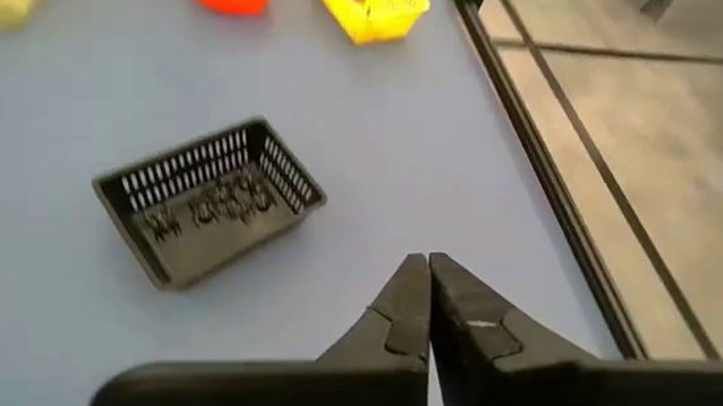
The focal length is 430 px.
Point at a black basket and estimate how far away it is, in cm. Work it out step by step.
Position in the image: (215, 195)
Endpoints: (183, 145), (242, 251)
Apparent span = √((242 − 183)² + (251 − 145)²) = 121 px
Real span ≈ 10.7 cm
Distance from the camera = focal length × real span ÷ apparent span = 430 × 10.7 ÷ 121 = 38.0 cm
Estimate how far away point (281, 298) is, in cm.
38.5
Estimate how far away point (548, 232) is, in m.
0.521
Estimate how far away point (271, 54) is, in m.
0.536
